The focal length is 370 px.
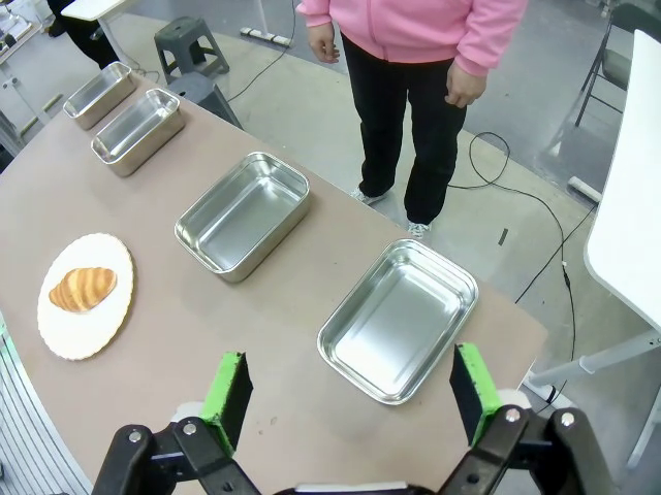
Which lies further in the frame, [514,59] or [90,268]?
[514,59]

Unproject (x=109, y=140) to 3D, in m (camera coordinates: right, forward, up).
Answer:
(-0.458, 0.652, 0.238)

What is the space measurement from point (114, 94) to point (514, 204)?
1605 millimetres

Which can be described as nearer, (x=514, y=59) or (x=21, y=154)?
(x=21, y=154)

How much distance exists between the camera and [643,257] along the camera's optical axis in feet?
1.546

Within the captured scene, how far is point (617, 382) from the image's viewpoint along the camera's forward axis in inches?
43.81

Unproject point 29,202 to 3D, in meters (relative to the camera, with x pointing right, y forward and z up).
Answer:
(-0.689, 0.646, 0.121)

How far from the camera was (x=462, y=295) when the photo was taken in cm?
45.0

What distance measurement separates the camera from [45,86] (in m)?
2.407

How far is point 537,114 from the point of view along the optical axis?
179.5 cm

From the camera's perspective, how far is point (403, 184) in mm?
1663

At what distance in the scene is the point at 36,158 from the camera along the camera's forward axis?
0.711m

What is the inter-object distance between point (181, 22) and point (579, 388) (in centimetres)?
277.4

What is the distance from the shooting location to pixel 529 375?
3.707 feet

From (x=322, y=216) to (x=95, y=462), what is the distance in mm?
514

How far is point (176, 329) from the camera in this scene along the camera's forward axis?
1.613 ft

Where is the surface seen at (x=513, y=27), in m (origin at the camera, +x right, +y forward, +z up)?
(0.357, 0.569, 0.447)

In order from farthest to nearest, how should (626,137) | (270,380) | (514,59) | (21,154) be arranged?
1. (514,59)
2. (21,154)
3. (626,137)
4. (270,380)

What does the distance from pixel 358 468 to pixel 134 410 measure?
31.5 centimetres

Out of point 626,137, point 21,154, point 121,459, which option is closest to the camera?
point 121,459

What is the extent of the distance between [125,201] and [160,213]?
94mm

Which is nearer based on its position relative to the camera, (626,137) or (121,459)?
(121,459)

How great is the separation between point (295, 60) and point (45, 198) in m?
1.938
